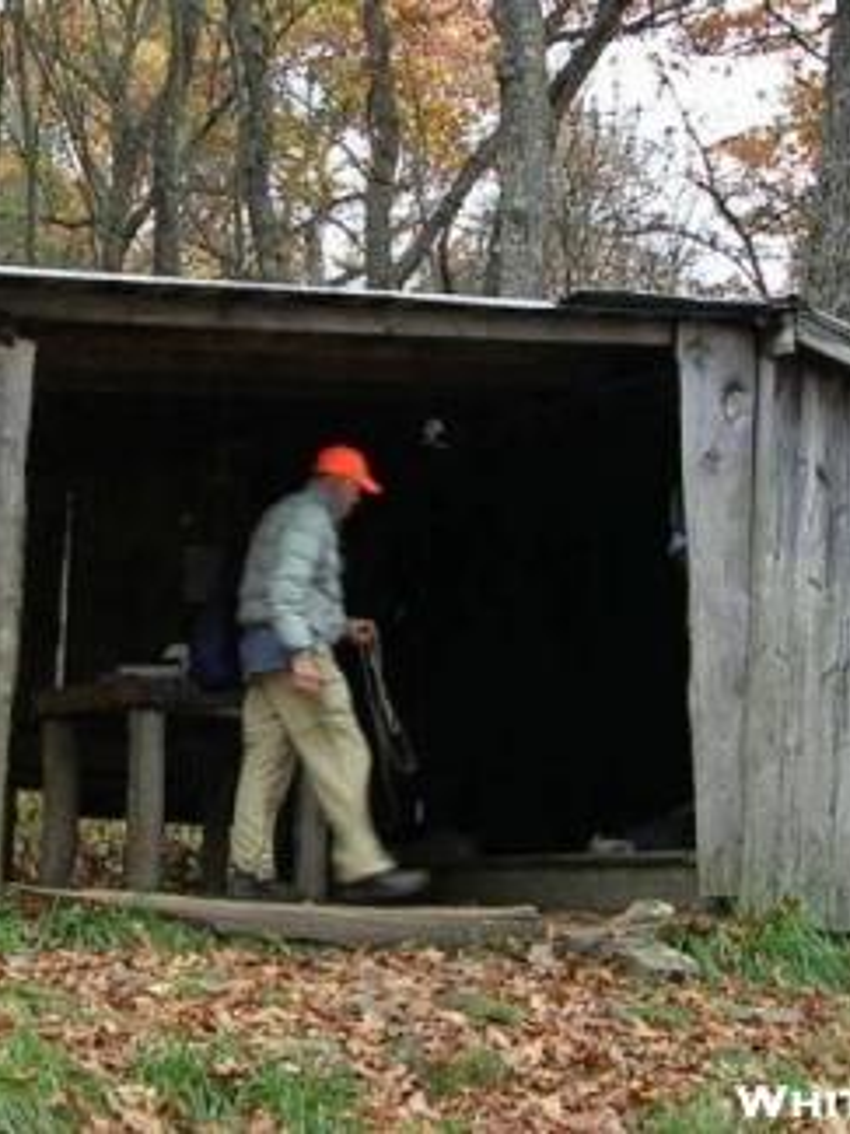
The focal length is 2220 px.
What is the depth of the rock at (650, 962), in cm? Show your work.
Endpoints: (610, 949), (700, 971)
Actual span ≈ 38.9 cm
Span in the image = √((700 − 610)² + (971 − 949)²) = 93 px
Distance from the camera = focal length × actual span ÷ span in the image = 2220 × 38.9 ÷ 93 = 928.6 cm
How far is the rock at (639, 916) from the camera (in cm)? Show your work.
Endpoints: (610, 919), (676, 914)
Actual span ≈ 29.4 cm
Span in the image = √((676 − 610)² + (919 − 914)²) = 66 px
Distance from the camera = focal length × actual span ÷ span in the image = 2220 × 29.4 ÷ 66 = 988.9 cm
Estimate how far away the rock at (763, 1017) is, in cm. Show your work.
Endpoints: (725, 1011), (802, 1019)
Actual span ≈ 30.4 cm
Span in the image = √((802 − 725)² + (1019 − 1011)²) = 77 px
Distance from the camera = focal length × actual span ÷ span in the image = 2220 × 30.4 ÷ 77 = 876.5 cm
